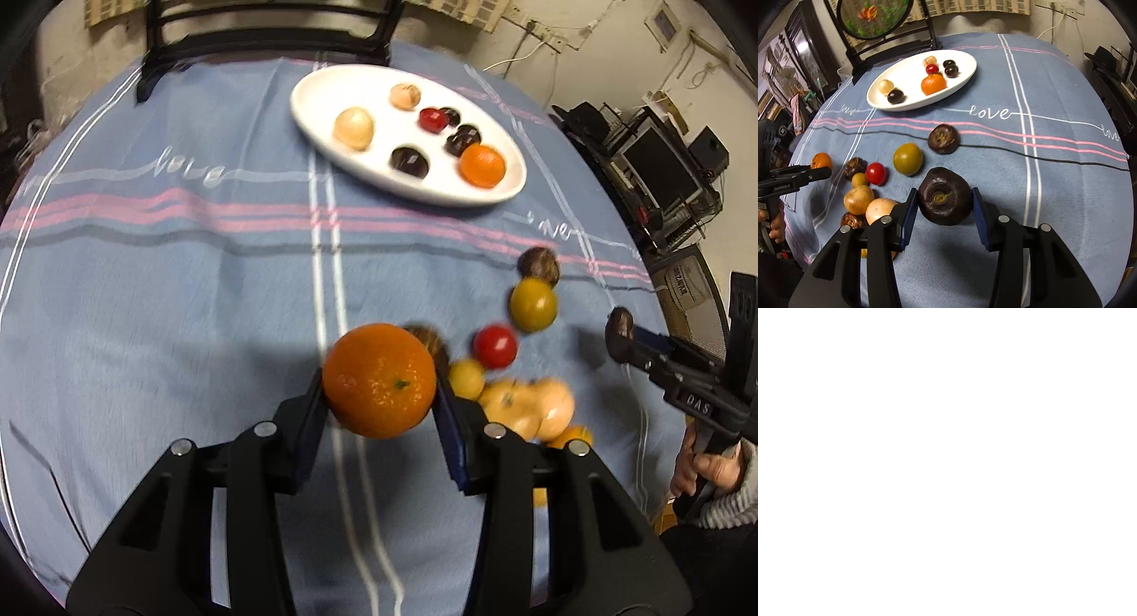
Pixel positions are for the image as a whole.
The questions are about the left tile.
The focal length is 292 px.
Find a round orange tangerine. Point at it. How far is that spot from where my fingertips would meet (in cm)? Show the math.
Where the fingertips would meet: at (377, 377), depth ~ 13.1 cm
Round orange tangerine: at (380, 380), depth ~ 9.4 cm
Ahead = object depth - fingertip depth = 9.4 - 13.1 = -3.7 cm
Right of the fingertips ~ 0.1 cm
Down from the fingertips ~ -0.9 cm
Distance = sqrt(ahead**2 + right**2 + down**2) = sqrt((-3.7)**2 + 0.1**2 + (-0.9)**2) = 3.8 cm
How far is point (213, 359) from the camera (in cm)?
13.6
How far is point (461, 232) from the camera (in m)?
0.23
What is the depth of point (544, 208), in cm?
29.5
